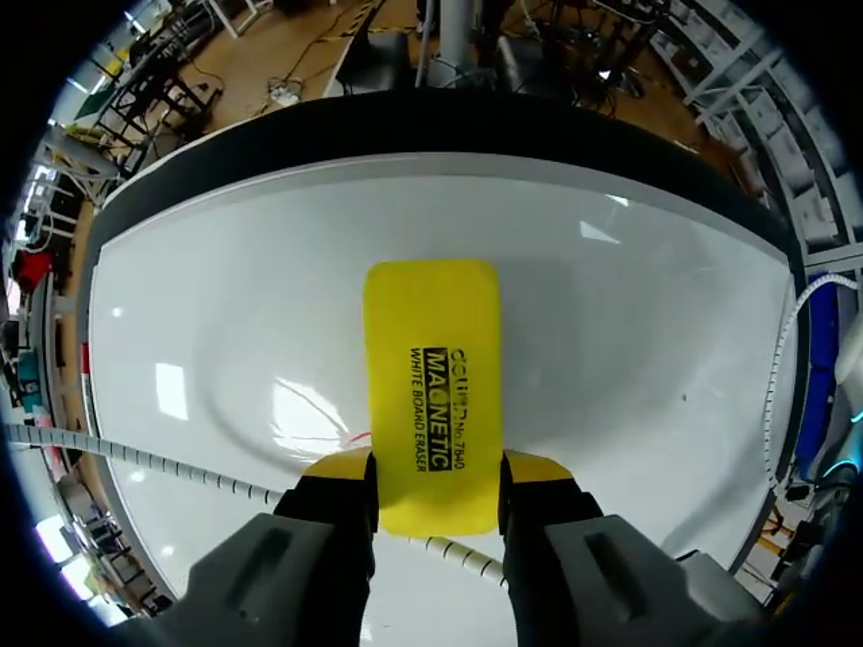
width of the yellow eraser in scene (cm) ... 4
